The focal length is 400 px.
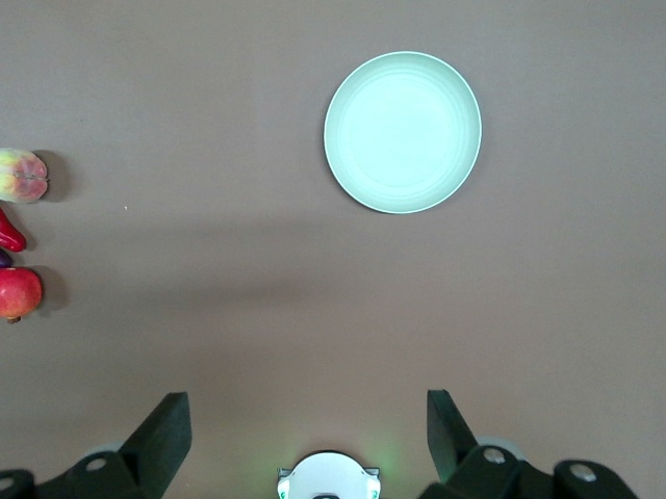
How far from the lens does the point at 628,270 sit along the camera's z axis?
2.085 feet

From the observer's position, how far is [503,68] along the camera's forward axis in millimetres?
569

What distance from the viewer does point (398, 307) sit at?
656 mm

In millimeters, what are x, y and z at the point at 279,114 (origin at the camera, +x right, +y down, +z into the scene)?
(-82, -200, 589)

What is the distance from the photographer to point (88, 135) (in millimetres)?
600

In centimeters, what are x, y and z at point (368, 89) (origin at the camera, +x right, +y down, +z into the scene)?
(4.7, -23.0, 57.1)

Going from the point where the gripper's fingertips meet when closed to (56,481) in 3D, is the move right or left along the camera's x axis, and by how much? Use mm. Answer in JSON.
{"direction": "left", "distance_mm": 62}

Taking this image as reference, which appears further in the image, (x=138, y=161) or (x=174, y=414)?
(x=138, y=161)

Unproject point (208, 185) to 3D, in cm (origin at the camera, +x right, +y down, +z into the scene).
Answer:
(-19.4, -10.0, 61.5)

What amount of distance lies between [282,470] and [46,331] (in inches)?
18.78

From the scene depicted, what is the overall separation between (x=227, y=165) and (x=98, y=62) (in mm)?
232

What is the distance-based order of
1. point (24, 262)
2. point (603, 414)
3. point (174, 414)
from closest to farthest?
point (174, 414)
point (24, 262)
point (603, 414)

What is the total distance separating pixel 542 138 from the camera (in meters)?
0.59

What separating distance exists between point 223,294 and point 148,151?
0.25 meters

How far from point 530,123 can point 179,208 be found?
54.2 cm

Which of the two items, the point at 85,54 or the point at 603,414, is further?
the point at 603,414

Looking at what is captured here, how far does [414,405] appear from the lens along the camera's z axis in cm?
69.7

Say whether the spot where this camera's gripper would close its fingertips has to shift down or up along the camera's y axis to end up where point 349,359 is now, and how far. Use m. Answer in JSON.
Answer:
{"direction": "down", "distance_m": 0.122}

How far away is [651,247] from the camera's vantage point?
62.7 centimetres

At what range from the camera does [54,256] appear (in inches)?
25.37

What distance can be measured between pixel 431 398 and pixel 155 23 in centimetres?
63.3

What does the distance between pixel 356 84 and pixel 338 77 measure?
0.102 ft

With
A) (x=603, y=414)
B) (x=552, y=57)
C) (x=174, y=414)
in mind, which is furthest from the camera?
(x=603, y=414)

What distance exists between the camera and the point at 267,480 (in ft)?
2.42

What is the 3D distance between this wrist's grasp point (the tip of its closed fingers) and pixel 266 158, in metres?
0.49

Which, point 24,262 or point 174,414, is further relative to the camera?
point 24,262

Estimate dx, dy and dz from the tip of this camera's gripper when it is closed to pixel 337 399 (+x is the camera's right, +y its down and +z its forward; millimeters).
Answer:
(14, 198, 533)
